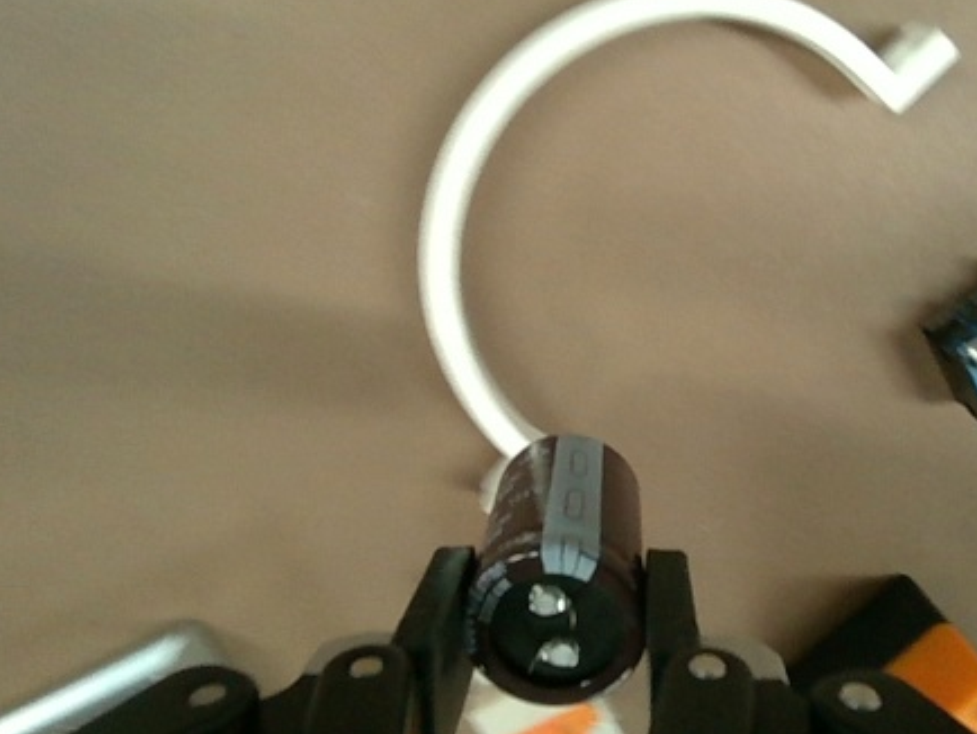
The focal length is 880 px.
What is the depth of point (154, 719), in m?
0.105
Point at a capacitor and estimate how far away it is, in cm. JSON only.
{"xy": [552, 606], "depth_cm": 14.0}
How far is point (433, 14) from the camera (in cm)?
25.1
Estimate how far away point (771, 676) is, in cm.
15.9
